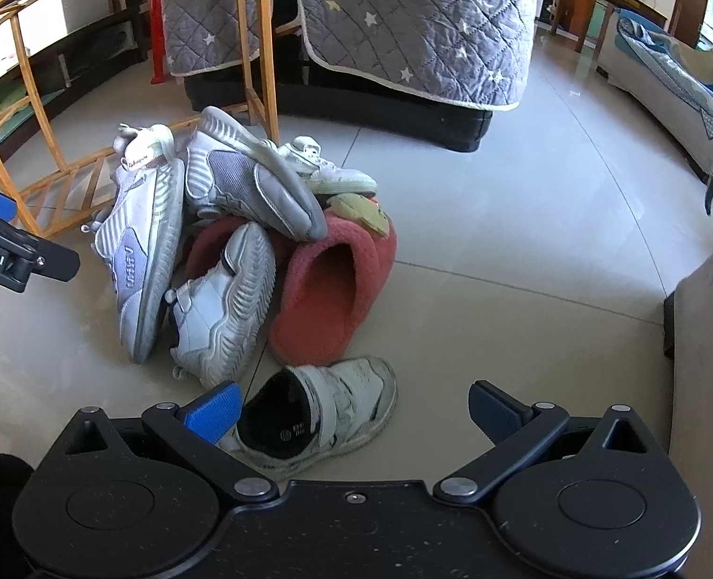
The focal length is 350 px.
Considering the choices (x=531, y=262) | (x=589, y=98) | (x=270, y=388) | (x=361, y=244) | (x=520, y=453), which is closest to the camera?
(x=520, y=453)

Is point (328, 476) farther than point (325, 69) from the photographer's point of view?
No

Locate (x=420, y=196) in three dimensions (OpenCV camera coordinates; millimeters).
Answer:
(94, -137, 499)

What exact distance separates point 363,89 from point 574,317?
50.1cm

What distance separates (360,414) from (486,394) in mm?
175

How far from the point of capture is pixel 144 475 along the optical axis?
1.95 inches

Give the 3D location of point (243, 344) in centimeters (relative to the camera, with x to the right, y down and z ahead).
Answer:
(-9.7, 4.7, 28.9)

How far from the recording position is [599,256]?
0.45 m

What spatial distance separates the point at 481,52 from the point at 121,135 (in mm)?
495

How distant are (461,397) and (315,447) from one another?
0.508 feet

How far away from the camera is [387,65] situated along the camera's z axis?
0.47 metres

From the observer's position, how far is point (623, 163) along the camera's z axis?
0.69m

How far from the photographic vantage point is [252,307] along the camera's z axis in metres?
0.29

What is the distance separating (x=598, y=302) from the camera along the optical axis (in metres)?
0.40

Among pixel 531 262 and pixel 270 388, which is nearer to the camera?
pixel 270 388

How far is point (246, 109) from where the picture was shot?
0.59 meters

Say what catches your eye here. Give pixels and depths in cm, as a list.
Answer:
- pale tiled floor (497, 230): 46.4 cm
- red fleece slipper (336, 287): 35.1 cm

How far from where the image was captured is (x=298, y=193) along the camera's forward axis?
0.27 meters
